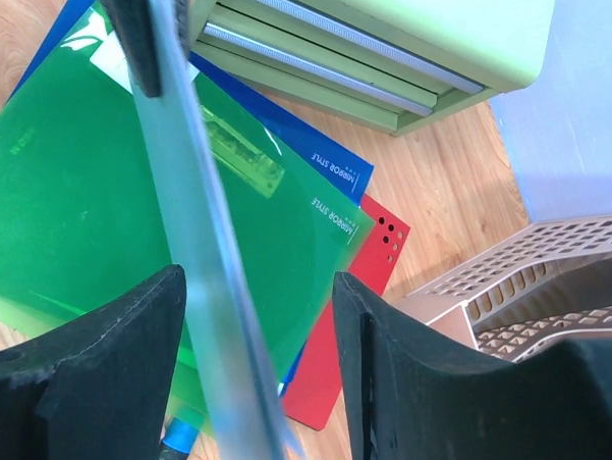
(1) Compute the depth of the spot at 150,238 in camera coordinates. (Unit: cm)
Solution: The depth is 35.0 centimetres.
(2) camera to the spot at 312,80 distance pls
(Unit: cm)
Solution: 42.3 centimetres, roughly.
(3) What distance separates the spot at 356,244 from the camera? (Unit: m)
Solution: I'd say 0.440 metres.
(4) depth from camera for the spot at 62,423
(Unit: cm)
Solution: The depth is 6.2 centimetres.
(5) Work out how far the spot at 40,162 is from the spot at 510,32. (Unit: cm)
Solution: It comes to 37.9 centimetres.
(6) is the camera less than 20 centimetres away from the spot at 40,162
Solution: Nope
